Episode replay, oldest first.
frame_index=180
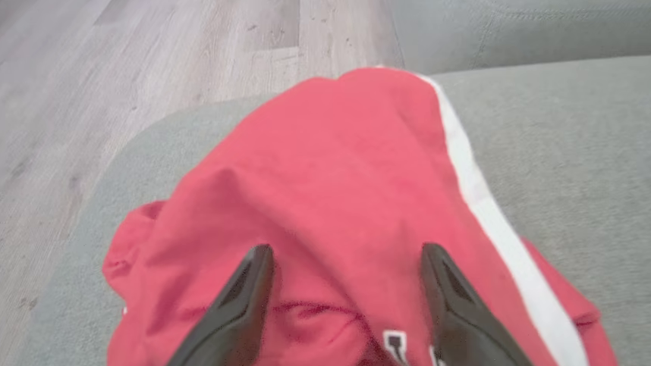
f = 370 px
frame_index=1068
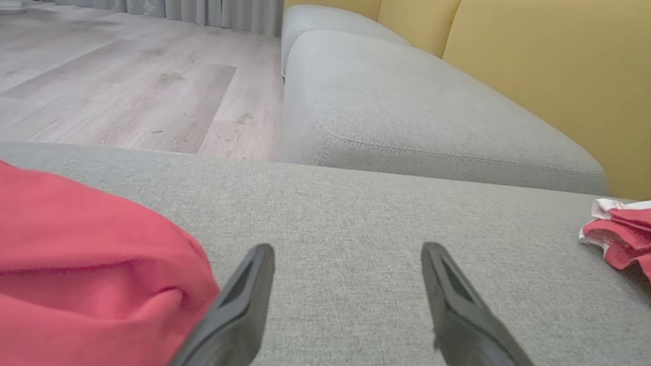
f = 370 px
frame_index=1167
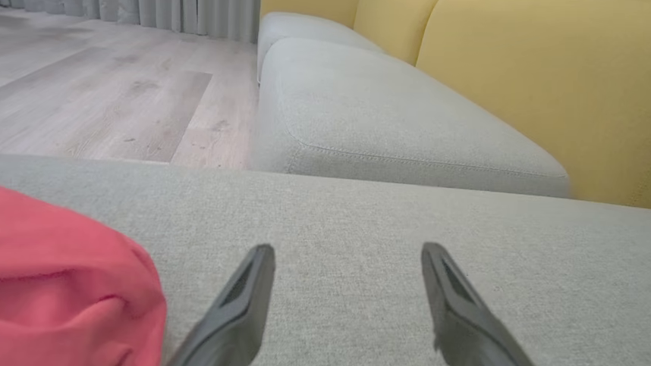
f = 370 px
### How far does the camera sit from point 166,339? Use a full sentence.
From the viewpoint of this photo, point 166,339 is 16.3 centimetres away.

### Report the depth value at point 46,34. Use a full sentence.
In this image, the depth of point 46,34 is roughly 237.2 centimetres.

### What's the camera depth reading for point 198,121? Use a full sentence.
The distance between the lens and point 198,121 is 148.4 centimetres.

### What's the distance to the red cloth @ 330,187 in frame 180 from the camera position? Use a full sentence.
The camera's distance to the red cloth @ 330,187 in frame 180 comes out to 12.2 centimetres.

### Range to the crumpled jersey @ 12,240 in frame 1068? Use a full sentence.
Seen from the camera, the crumpled jersey @ 12,240 in frame 1068 lies at a depth of 11.4 centimetres.

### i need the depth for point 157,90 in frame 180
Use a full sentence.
The z-distance from the camera to point 157,90 in frame 180 is 104.3 centimetres.

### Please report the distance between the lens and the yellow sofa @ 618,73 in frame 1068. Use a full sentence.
By my estimate, the yellow sofa @ 618,73 in frame 1068 is 71.8 centimetres from the camera.

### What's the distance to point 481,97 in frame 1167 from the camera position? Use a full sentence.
Point 481,97 in frame 1167 is at a depth of 107.5 centimetres.

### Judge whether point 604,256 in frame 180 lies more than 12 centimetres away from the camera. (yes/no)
yes

